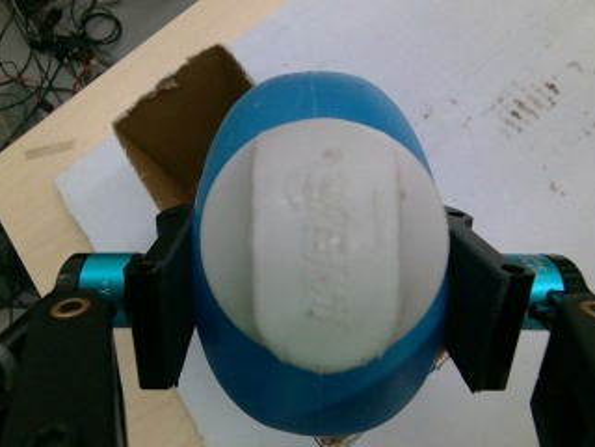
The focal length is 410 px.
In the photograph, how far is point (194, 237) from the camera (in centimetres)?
9.1

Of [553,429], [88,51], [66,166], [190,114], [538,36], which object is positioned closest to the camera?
[553,429]

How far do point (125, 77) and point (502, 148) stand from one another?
43.6cm

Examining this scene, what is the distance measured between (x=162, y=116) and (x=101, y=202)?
19.6cm

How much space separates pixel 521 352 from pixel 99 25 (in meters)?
1.46

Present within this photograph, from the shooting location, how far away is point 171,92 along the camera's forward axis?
0.29m

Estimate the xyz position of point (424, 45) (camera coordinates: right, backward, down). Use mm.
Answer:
(135, -439, -190)

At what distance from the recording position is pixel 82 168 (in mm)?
456

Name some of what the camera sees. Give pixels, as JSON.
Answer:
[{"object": "white cap", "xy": [324, 261]}]

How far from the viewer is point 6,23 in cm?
130.1

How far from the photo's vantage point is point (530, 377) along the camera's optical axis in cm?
37.1

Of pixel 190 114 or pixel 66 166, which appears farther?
pixel 66 166

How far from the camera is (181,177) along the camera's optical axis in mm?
398

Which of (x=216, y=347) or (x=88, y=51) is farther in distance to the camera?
(x=88, y=51)

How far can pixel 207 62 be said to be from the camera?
28.5 centimetres

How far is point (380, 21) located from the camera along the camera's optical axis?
1.472 feet

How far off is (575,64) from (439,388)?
0.35 meters

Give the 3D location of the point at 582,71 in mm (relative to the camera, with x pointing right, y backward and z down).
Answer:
(285, -419, -152)
